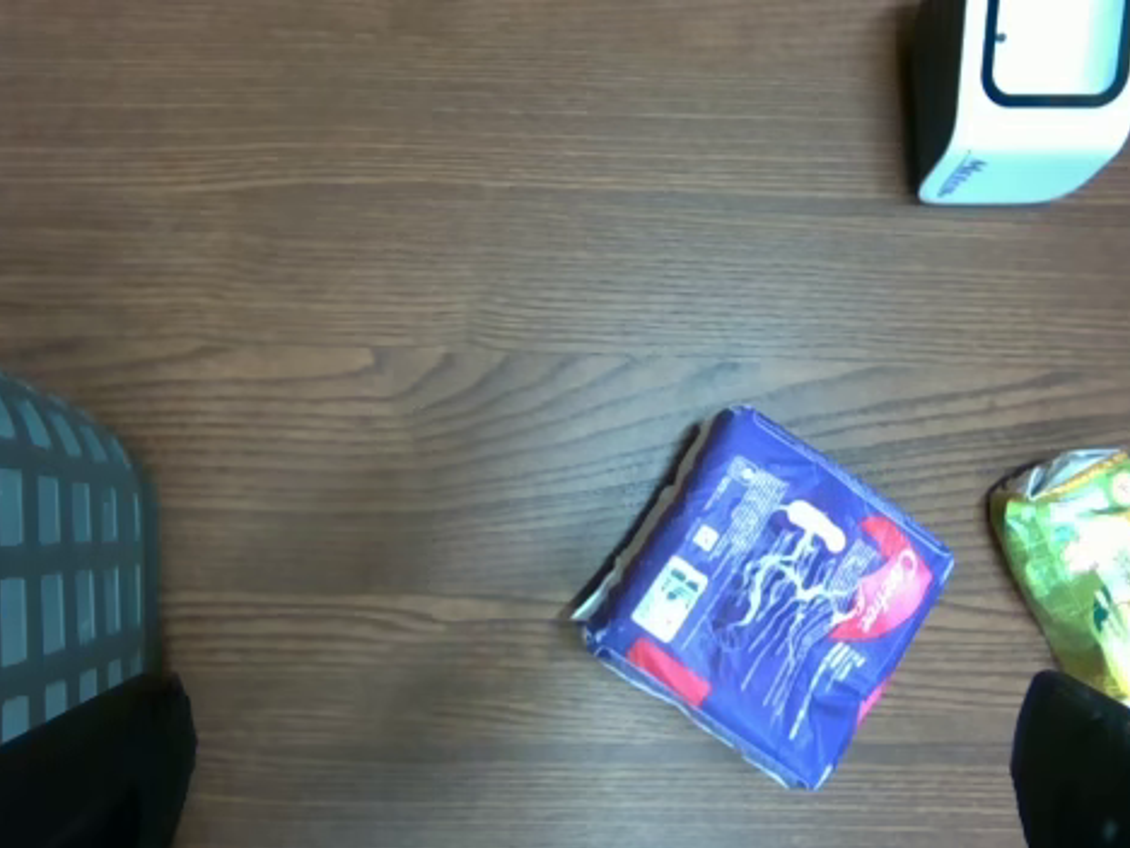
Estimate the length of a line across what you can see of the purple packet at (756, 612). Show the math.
True size ≈ 12.5 cm
Edges: (689, 714), (848, 475)
Size in pixels = √((848 - 689)² + (714 - 475)²) = 287 px
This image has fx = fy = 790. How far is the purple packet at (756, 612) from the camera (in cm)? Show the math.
Depth = focal length × true size / size in pixels = 790 × 12.5 / 287 = 34.4 cm
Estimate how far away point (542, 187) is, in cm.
41.7
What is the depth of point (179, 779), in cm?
9.4
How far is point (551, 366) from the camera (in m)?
0.406
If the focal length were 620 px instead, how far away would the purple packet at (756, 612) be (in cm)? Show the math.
Depth = focal length × true size / size in pixels = 620 × 12.5 / 287 = 27.0 cm
